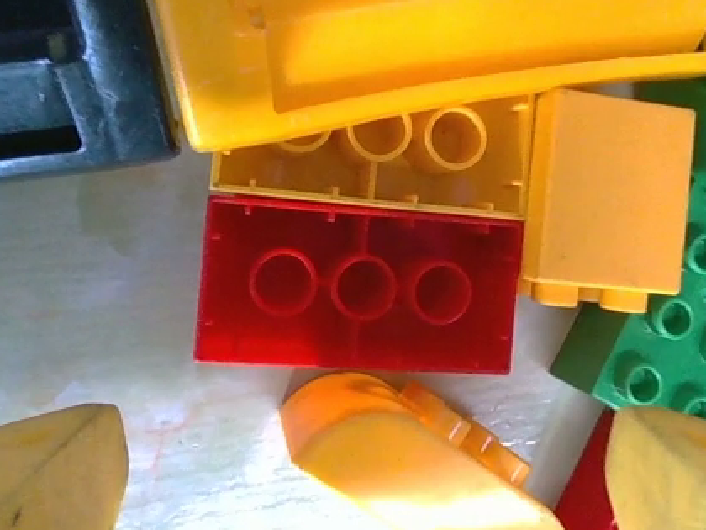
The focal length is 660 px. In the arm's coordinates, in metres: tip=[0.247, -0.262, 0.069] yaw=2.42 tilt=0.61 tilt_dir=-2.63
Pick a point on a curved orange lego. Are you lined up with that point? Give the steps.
Curved orange lego: pixel (422, 468)
Going straight down, the gripper lands at: (324, 351)
Gap right in the picture ≈ 0.018 m
Gap up in the picture ≈ -0.020 m
Picture right, in the arm's axes = (cos(yaw), sin(yaw)) = (cos(2.42), sin(2.42)) = (-0.751, 0.661)
Picture up, in the arm's axes = (-sin(yaw), cos(yaw)) = (-0.661, -0.751)
Move = gap right × picture right + gap up × picture up = 0.018 × (-0.751, 0.661) + (-0.020) × (-0.661, -0.751) = (0.000, 0.027) m
Goal = tip + move = (0.247, -0.262) + (0.000, 0.027) = (0.247, -0.235) m
Length of the move = √(0.000² + 0.027²) = 0.027 m
Lined up (within 0.02 m)? 0.027 ≥ 0.02, so no
